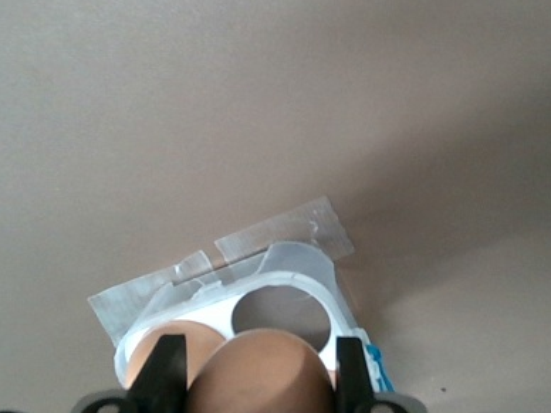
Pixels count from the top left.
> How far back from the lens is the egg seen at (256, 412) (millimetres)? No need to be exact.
141
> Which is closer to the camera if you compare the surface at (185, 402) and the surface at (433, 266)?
surface at (185, 402)
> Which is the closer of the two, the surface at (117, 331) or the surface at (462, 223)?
surface at (462, 223)
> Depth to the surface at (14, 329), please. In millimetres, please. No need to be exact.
293
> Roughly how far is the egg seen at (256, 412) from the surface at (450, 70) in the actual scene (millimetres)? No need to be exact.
149
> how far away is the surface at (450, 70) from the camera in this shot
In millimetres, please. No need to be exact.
215
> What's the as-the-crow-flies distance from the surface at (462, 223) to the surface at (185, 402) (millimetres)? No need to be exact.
144
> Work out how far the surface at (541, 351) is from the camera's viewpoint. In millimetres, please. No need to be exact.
260
